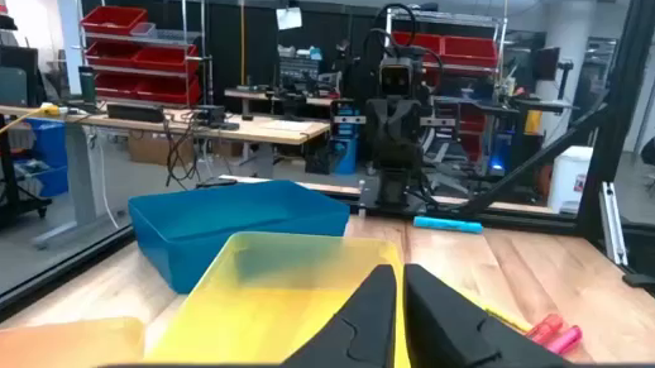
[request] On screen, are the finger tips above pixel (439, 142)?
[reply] no
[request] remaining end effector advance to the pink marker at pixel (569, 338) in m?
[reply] 0.257
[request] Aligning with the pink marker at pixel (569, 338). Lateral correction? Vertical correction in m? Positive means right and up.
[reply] 0.202, -0.209
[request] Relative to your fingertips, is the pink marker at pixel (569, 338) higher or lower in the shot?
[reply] lower
